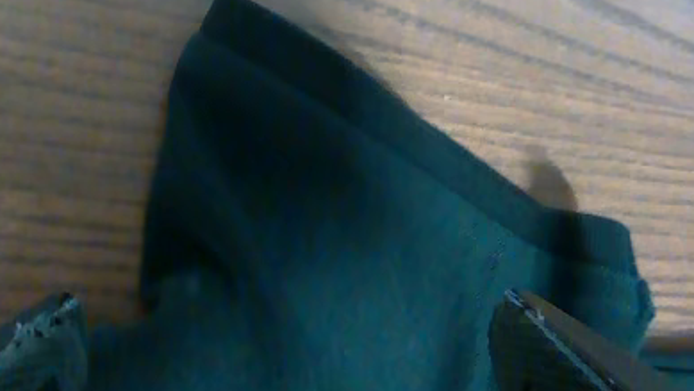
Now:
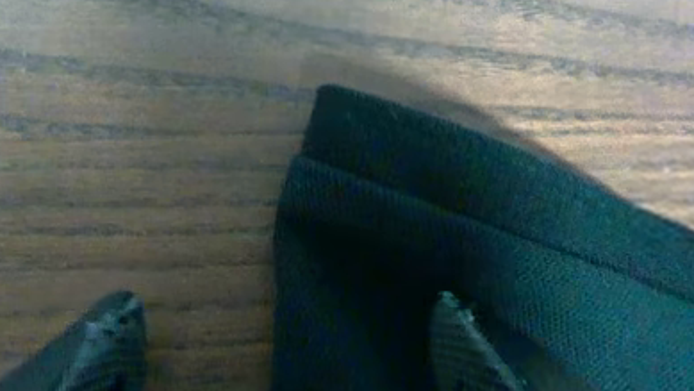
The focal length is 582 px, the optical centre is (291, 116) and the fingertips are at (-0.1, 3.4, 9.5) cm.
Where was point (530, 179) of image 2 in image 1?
[358, 85]
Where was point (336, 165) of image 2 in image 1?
[223, 45]
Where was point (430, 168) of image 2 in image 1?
[291, 62]
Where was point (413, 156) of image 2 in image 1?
[280, 51]
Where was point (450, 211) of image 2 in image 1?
[293, 93]
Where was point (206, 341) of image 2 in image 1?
[110, 150]
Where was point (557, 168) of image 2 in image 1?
[376, 82]
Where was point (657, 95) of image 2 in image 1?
[453, 48]
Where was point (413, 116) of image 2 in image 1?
[285, 25]
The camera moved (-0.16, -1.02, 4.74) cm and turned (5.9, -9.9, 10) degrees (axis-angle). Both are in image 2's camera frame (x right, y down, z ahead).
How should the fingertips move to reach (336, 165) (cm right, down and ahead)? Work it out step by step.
In image 1: (223, 45)
Lens distortion: small
With the camera's turn undone = (223, 45) rotated by (-5.9, 9.9, -10) degrees = (318, 109)
Parallax in y = 109 - 165 = -56 px
Pixels from centre = 109 - 116 = -7 px
Depth = (focal length * move down - pixels from centre * move ahead) / parallax = (582 * (-1.02) - (-7) * 4.74) / (-56) = (-593.64 - (-33.18)) / (-56) = -560.46 / (-56) = 10.0 cm
Right of the camera = (x - centre x) * depth / focal length = (336 - 291) * 10.0 / 582 = 0.8 cm
Down from the camera = (y - centre y) * depth / focal length = (165 - 116) * 10.0 / 582 = 0.8 cm
Offset = (right, down, depth) - fingertips = (0.8, 0.8, 10.0) - (-0.1, 3.4, 9.5) = (0.9, -2.6, 0.5) cm
Would the fingertips close on that exact spot? no
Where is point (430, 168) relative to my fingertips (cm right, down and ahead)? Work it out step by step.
In image 1: (291, 62)
Lens distortion: small
With the camera's turn undone = (291, 62) rotated by (-5.9, 9.9, -10) degrees = (388, 114)
Parallax in y = 114 - 168 = -54 px
Pixels from centre = 114 - 116 = -2 px
Depth = (focal length * move down - pixels from centre * move ahead) / parallax = (582 * (-1.02) - (-2) * 4.74) / (-54) = (-593.64 - (-9.48)) / (-54) = -584.16 / (-54) = 10.8 cm
Right of the camera = (x - centre x) * depth / focal length = (430 - 291) * 10.8 / 582 = 2.6 cm
Down from the camera = (y - centre y) * depth / focal length = (168 - 116) * 10.8 / 582 = 1.0 cm
Offset = (right, down, depth) - fingertips = (2.6, 1.0, 10.8) - (-0.1, 3.4, 9.5) = (2.7, -2.4, 1.3) cm
Would the fingertips close on that exact spot? no
